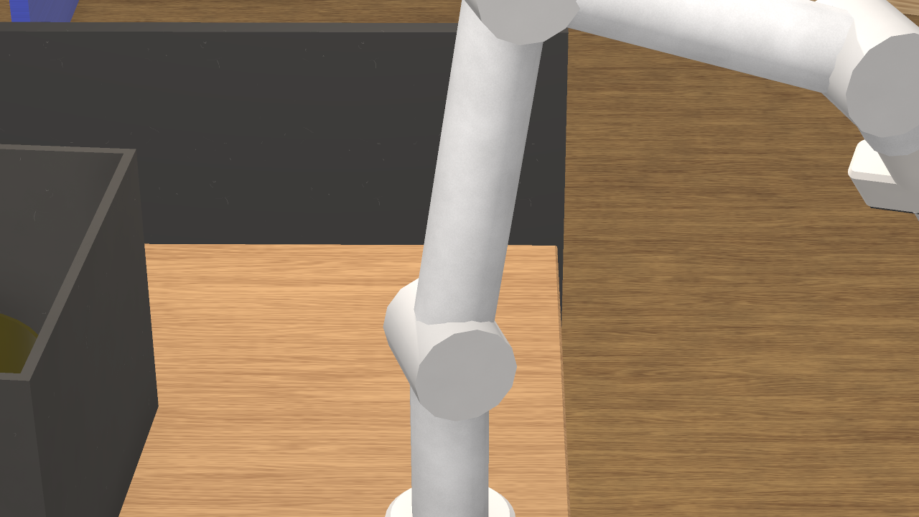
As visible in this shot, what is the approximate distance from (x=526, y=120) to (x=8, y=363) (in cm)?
49.1

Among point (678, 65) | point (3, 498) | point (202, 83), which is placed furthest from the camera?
point (678, 65)

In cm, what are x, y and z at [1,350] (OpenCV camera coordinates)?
(-33.7, 6.8, 161.9)

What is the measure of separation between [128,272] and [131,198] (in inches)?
2.06

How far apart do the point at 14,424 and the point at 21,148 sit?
30.4 cm

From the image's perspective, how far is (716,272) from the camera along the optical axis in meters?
3.616

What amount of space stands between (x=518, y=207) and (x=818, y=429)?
52.69 inches

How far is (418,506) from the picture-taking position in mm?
1479

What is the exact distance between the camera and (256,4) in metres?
4.565

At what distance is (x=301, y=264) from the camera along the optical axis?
186.0 cm

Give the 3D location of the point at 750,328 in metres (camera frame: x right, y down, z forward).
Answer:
(0.458, 0.110, 3.466)

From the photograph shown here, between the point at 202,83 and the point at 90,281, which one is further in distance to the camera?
the point at 202,83

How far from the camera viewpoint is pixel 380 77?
6.379ft

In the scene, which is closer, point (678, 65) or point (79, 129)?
point (79, 129)

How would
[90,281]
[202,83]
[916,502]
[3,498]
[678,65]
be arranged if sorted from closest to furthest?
[3,498] < [90,281] < [202,83] < [916,502] < [678,65]

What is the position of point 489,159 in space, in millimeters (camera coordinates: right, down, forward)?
(18, -60, 1342)

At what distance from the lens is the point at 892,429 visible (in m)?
3.224

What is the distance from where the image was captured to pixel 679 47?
1313mm

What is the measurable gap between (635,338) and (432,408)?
6.749ft

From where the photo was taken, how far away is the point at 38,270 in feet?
5.300

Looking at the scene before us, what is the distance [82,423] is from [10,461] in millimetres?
108

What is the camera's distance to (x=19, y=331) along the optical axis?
159.7 centimetres

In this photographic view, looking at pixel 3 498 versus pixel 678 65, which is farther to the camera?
pixel 678 65
